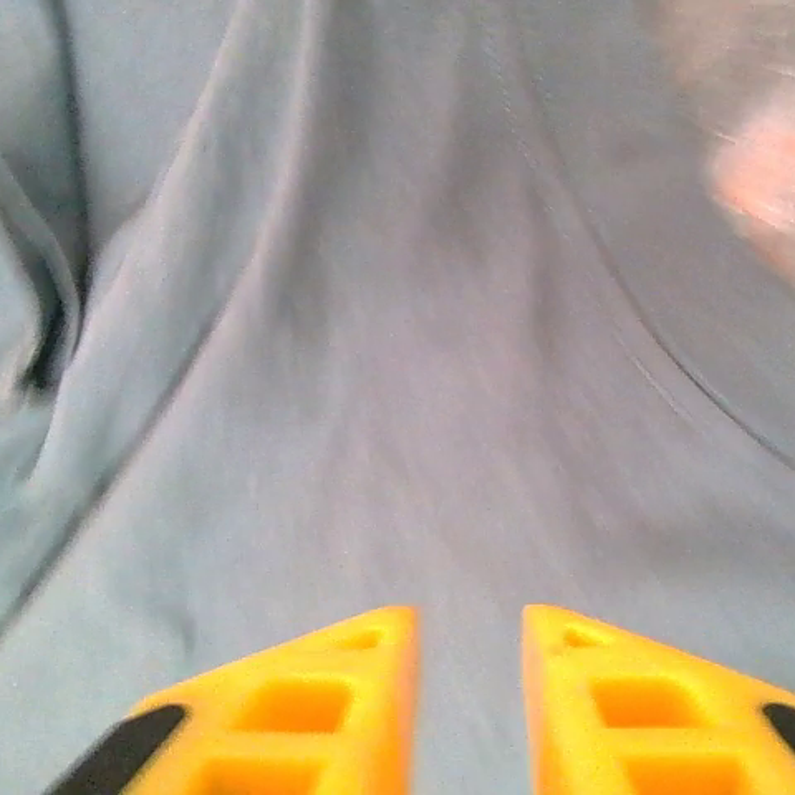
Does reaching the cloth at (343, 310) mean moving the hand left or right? left
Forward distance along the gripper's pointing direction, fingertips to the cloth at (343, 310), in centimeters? 8.9
